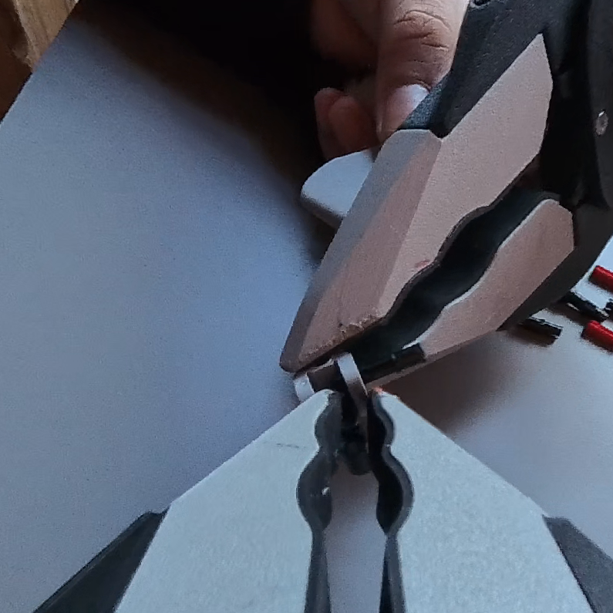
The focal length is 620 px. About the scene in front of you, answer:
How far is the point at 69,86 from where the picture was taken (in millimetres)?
313

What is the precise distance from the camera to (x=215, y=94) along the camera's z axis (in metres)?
0.315

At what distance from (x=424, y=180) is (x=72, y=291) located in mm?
143

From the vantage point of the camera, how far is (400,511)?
3.76 inches

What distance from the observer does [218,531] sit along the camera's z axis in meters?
0.088

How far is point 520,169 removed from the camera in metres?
0.175

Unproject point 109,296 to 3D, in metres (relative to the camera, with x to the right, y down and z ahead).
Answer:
(-0.070, 0.000, 0.240)

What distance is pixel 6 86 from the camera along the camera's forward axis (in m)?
1.012

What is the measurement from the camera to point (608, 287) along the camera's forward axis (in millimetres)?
250

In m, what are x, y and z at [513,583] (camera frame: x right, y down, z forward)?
(0.028, 0.037, 0.075)

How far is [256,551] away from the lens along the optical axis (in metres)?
0.083

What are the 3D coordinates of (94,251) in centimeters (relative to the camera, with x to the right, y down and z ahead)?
(-7.9, -1.7, 25.3)

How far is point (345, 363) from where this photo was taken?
15.0 centimetres
